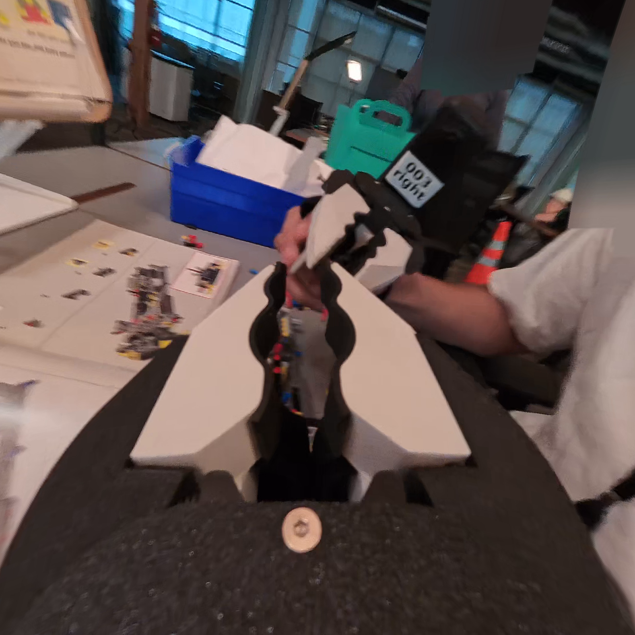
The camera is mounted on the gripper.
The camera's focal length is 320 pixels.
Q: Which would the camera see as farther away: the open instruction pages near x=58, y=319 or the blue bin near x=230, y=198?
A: The blue bin.
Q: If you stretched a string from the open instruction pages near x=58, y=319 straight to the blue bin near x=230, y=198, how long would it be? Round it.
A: 12 inches.
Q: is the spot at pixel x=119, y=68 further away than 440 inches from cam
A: No.
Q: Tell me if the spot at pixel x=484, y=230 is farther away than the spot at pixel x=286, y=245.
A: Yes.
